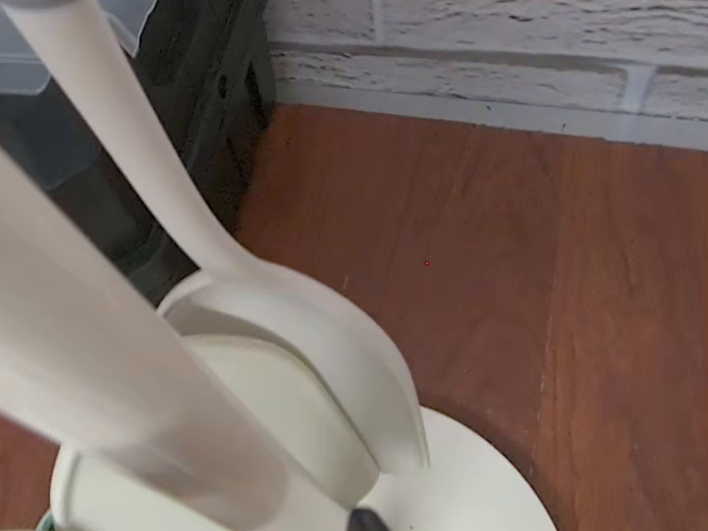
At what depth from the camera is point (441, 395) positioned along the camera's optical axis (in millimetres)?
363

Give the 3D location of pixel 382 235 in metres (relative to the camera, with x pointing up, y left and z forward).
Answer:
(0.017, -0.011, 0.402)

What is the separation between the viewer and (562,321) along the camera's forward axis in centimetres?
37.7

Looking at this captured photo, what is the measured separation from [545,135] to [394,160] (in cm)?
8.2

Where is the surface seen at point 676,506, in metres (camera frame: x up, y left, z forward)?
(-0.087, -0.122, 0.340)

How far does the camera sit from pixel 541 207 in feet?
1.324

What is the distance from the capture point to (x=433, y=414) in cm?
35.5

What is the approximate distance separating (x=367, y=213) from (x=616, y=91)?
0.501ft

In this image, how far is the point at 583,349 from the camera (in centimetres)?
37.1

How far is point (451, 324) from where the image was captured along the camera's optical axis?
37.9 centimetres

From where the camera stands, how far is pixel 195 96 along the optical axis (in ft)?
0.991

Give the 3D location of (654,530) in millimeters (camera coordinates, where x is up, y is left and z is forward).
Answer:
(-96, -112, 336)

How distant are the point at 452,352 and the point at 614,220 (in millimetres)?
106

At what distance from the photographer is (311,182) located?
420mm

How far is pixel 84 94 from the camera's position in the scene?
0.090 meters

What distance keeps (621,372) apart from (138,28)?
262 millimetres
